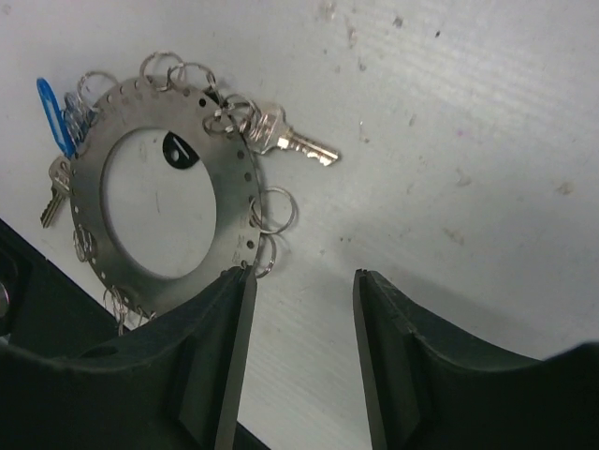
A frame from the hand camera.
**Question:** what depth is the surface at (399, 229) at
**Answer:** Around 180 millimetres.

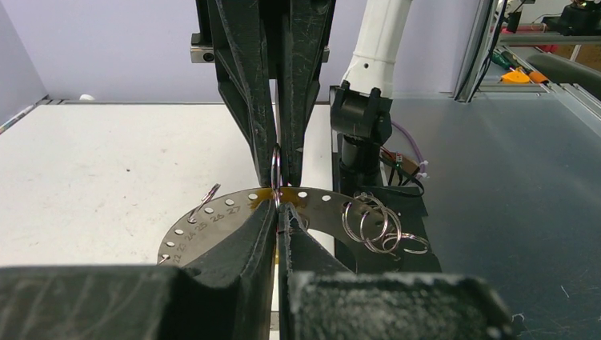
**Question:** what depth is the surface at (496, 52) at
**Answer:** Around 1051 millimetres.

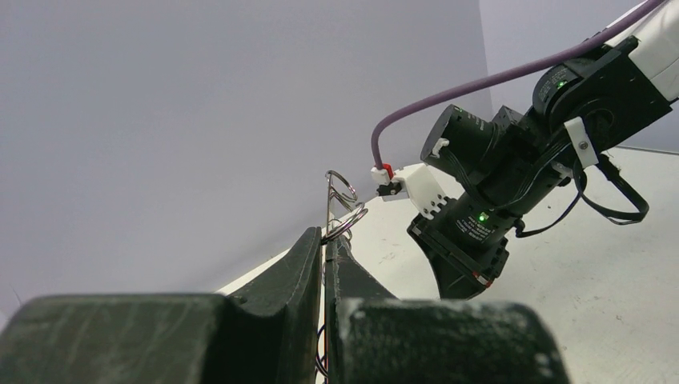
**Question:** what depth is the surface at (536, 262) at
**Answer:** Around 516 millimetres.

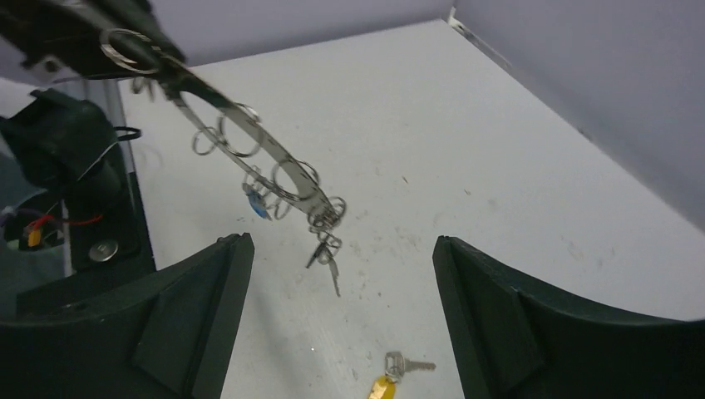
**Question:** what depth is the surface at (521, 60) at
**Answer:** Around 748 millimetres.

